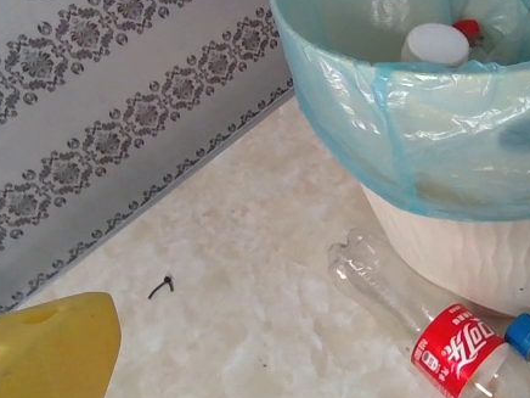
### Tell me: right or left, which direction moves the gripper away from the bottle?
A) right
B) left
B)

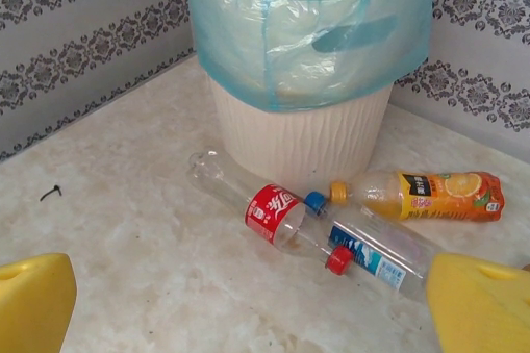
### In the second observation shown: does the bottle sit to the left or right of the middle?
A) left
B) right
B)

